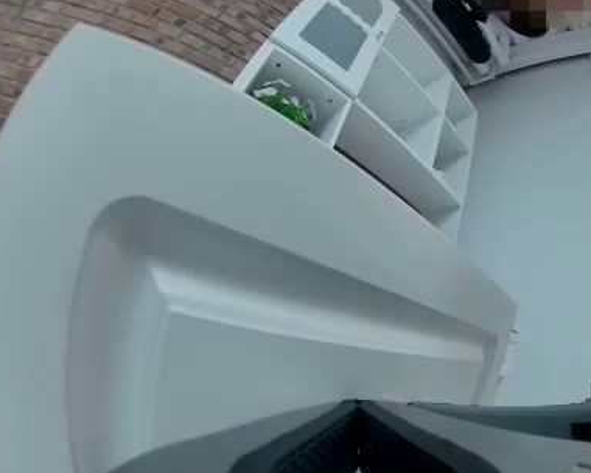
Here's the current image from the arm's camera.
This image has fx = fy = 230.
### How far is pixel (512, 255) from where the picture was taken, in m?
0.905 m

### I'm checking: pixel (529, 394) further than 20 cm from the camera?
Yep

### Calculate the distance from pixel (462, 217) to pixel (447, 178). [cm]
40.8 cm

